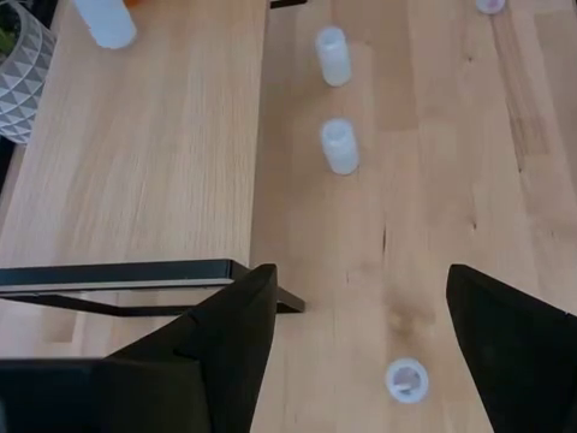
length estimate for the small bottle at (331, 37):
6.4cm
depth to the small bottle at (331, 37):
40.4cm
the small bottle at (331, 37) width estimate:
3.3cm
